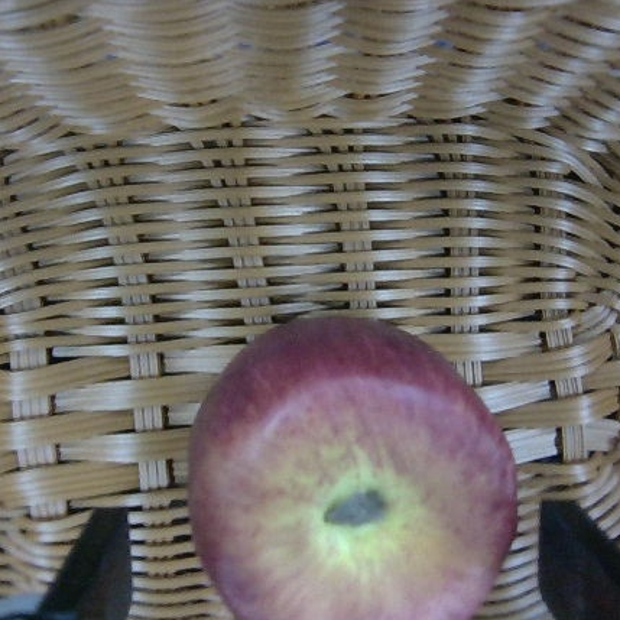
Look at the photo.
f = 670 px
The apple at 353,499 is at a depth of 13 centimetres.
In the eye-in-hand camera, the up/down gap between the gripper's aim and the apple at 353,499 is 2 centimetres up.
